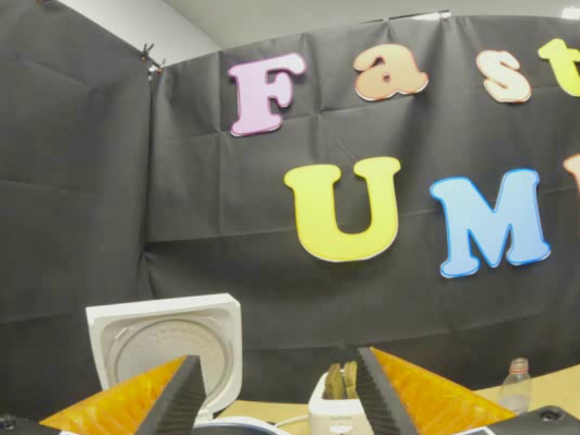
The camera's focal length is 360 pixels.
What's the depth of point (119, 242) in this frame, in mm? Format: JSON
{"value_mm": 1072}
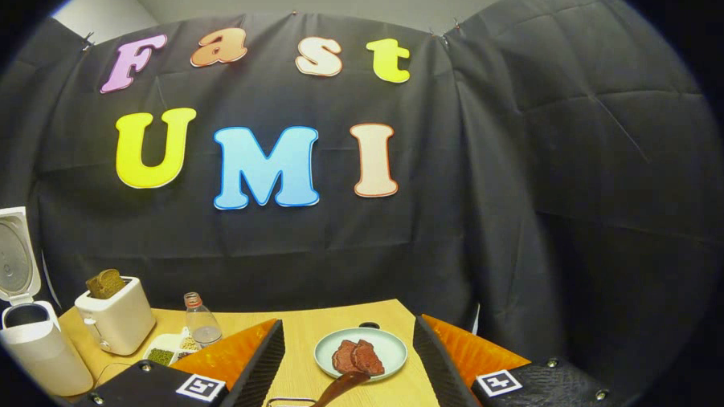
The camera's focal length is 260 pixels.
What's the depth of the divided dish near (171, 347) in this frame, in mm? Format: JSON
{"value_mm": 393}
